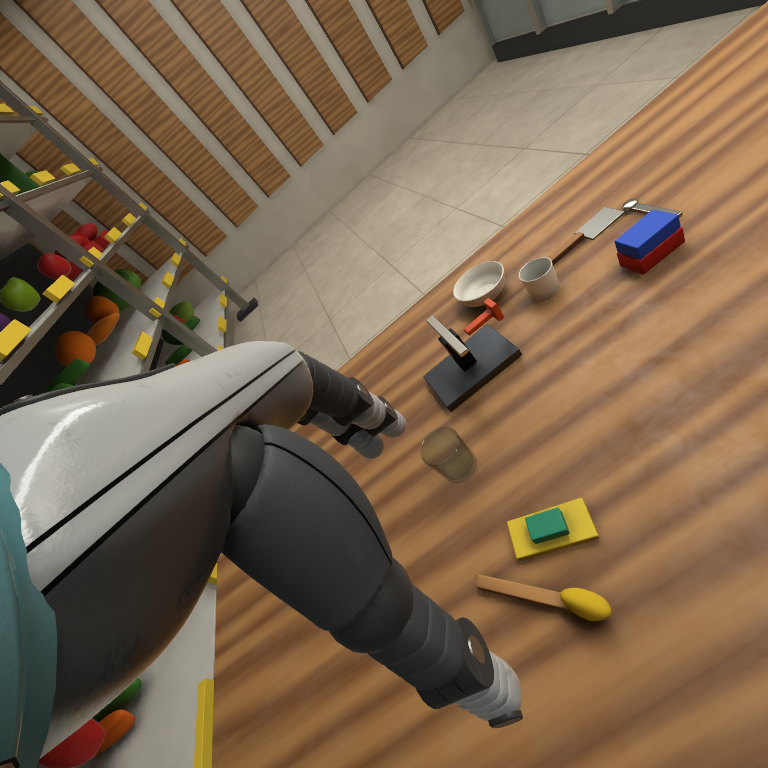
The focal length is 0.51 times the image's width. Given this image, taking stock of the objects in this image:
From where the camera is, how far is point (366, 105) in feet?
14.137

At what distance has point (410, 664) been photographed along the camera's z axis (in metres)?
0.098

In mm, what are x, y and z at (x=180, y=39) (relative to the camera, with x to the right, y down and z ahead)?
(-1805, -3056, 3620)

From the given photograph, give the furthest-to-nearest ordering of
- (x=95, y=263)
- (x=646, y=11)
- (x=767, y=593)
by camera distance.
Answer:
(x=646, y=11), (x=95, y=263), (x=767, y=593)

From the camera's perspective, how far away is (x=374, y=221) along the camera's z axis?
12.129ft

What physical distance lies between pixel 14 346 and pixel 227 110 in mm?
3582

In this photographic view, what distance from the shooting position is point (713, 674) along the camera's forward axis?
36.0cm

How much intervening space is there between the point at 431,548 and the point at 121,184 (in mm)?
4868

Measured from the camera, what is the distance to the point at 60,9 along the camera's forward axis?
10.846ft

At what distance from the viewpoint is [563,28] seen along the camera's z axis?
333.2 cm

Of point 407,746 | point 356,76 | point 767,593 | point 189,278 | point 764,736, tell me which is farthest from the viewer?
point 189,278

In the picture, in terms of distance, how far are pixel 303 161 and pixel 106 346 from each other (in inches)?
109.00

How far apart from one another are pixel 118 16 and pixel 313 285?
272.9cm

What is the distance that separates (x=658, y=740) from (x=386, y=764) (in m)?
0.289

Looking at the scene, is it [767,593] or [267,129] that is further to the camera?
[267,129]

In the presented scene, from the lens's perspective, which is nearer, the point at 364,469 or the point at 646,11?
the point at 364,469

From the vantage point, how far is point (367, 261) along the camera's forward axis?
325.9cm

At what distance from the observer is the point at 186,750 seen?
114.6cm

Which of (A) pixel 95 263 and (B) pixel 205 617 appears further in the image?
(A) pixel 95 263

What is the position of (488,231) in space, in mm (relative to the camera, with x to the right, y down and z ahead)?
(629, -918, 2457)

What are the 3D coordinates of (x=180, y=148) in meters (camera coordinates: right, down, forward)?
(-1.998, -2.313, 4.007)

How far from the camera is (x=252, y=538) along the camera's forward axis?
0.079m

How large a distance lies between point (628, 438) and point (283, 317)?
3390mm
